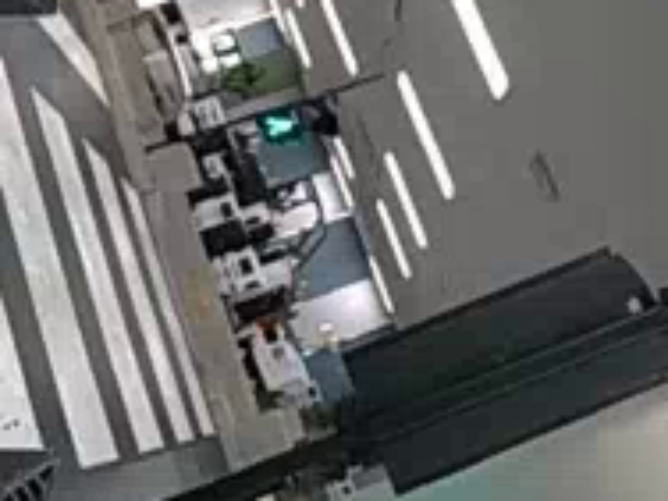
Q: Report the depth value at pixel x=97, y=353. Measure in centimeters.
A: 405.0
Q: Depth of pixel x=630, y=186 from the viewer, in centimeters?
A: 352.4
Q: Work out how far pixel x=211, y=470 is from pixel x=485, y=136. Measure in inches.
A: 127.3
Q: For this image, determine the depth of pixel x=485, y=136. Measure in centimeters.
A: 541.6
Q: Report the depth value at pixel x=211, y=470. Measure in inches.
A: 234.0
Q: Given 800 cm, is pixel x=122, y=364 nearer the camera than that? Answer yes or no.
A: yes
